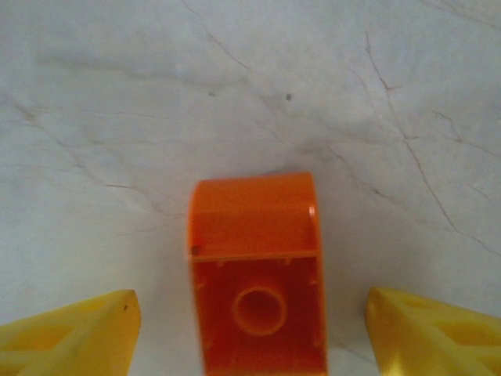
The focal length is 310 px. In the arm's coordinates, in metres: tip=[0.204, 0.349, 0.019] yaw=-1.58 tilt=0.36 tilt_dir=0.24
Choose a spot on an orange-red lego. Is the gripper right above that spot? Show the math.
Orange-red lego: pixel (257, 274)
Going straight down, the gripper lands at: (251, 305)
Error right in the picture ≈ 0.003 m
Error up in the picture ≈ 0.015 m
Picture right, in the arm's axes = (cos(yaw), sin(yaw)) = (cos(-1.58), sin(-1.58)) = (-0.009, -1.000)
Picture up, in the arm's axes = (-sin(yaw), cos(yaw)) = (1.000, -0.009)
Move = error right × picture right + error up × picture up = 0.003 × (-0.009, -1.000) + 0.015 × (1.000, -0.009) = (0.015, -0.003) m
New position = tip + move = (0.204, 0.349) + (0.015, -0.003) = (0.219, 0.346) m
Length of the move = √(0.015² + (-0.003)²) = 0.015 m
Lined up (within 0.02 m)? 0.015 < 0.02, so yes
